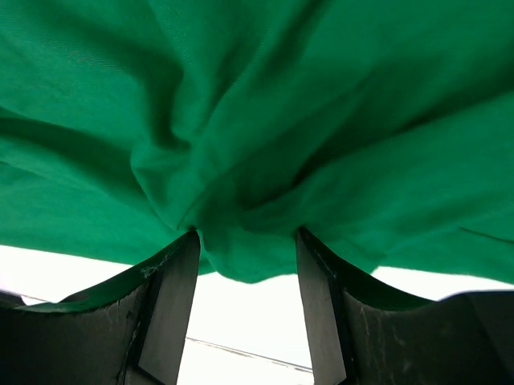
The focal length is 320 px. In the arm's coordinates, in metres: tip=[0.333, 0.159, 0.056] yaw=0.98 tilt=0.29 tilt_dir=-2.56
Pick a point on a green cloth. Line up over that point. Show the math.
Green cloth: at (243, 122)
Going straight down, the gripper lands at: (247, 234)
Offset right in the image ~ 0.001 m
Offset up in the image ~ 0.062 m
Image right, in the arm's axes = (cos(yaw), sin(yaw)) = (cos(0.98), sin(0.98)) = (0.557, 0.830)
Image up, in the arm's axes = (-sin(yaw), cos(yaw)) = (-0.830, 0.557)
Move = offset right * image right + offset up * image up = 0.001 * (0.557, 0.830) + 0.062 * (-0.830, 0.557) = (-0.051, 0.035) m
New position = tip + move = (0.333, 0.159) + (-0.051, 0.035) = (0.282, 0.194) m
Length of the move = sqrt((-0.051)**2 + 0.035**2) = 0.062 m
Lined up before moving (within 0.02 m)? 0.062 >= 0.02, so no
